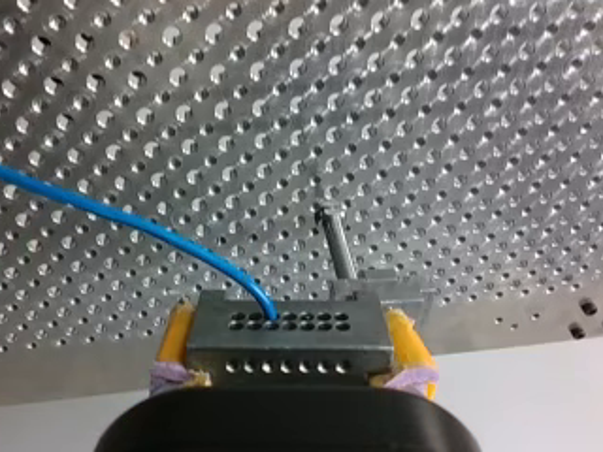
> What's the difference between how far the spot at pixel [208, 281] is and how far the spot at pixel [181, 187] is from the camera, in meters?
0.052 m.
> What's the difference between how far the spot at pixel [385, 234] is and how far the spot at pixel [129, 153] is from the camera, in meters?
0.069 m.
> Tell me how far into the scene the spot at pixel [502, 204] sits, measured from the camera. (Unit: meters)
0.367 m.
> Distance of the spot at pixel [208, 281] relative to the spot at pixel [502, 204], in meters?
0.197 m.
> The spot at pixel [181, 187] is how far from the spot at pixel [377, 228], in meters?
0.128 m.
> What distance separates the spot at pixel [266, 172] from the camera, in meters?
0.329 m.
